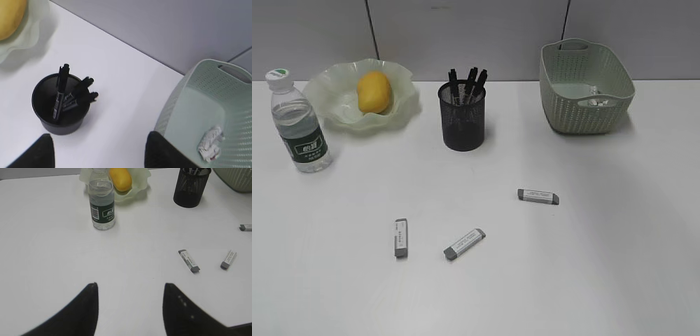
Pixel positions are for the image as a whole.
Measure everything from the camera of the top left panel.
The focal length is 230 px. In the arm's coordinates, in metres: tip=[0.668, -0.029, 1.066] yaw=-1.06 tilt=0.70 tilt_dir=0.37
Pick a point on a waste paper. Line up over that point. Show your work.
Waste paper: at (210, 141)
Spot straight below the gripper: (78, 161)
Offset right in the picture ≈ 0.244 m
Offset up in the picture ≈ 0.035 m
Picture right, in the arm's axes = (cos(yaw), sin(yaw)) = (cos(-1.06), sin(-1.06)) = (0.489, -0.872)
Picture up, in the arm's axes = (-sin(yaw), cos(yaw)) = (0.872, 0.489)
Move = offset right × picture right + offset up × picture up = 0.244 × (0.489, -0.872) + 0.035 × (0.872, 0.489) = (0.150, -0.196) m
New position = tip + move = (0.668, -0.029) + (0.150, -0.196) = (0.818, -0.225) m
Length of the move = √(0.150² + (-0.196)²) = 0.247 m
Lined up before moving (within 0.02 m)? 0.247 ≥ 0.02, so no
